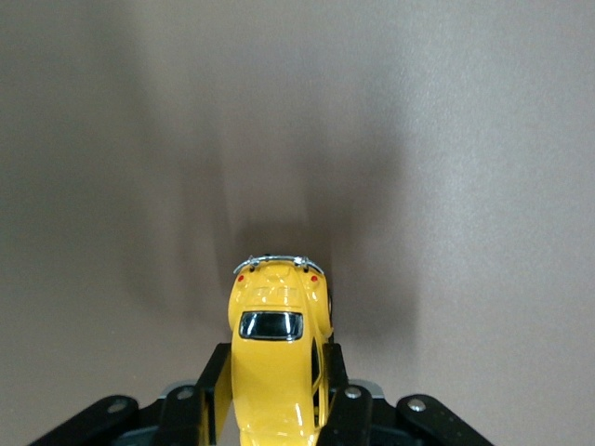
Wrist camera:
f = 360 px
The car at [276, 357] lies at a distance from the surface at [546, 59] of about 153 millimeters.
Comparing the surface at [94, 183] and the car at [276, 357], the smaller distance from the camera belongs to the car at [276, 357].
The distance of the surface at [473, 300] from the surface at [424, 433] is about 80 millimeters.
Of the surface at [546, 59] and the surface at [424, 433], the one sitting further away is the surface at [546, 59].
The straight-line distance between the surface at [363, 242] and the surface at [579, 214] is 87 millimeters.
